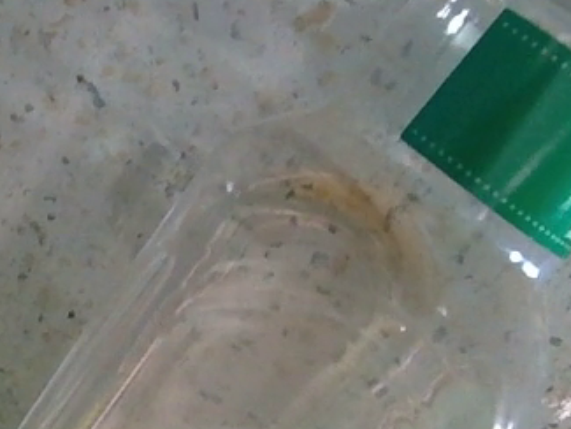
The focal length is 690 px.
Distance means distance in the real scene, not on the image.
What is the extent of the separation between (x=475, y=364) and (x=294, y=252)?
0.04m

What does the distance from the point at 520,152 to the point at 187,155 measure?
2.80 inches

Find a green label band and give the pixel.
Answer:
(540,132)

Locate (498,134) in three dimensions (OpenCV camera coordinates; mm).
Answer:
(24, -9, 84)

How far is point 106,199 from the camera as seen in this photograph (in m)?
0.14

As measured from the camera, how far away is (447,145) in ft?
0.28

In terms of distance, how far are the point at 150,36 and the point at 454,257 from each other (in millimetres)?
72

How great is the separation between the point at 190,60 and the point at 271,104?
0.02 m

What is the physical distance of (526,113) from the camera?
8.4 centimetres

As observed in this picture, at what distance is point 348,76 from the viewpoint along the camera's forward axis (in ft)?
0.43

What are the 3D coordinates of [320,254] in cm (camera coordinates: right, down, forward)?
(0.7, 0.8, 14.0)

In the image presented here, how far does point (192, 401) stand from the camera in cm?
15.0

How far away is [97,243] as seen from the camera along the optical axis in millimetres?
144

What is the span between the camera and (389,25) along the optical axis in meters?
0.13

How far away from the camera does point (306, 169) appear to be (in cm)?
13.6
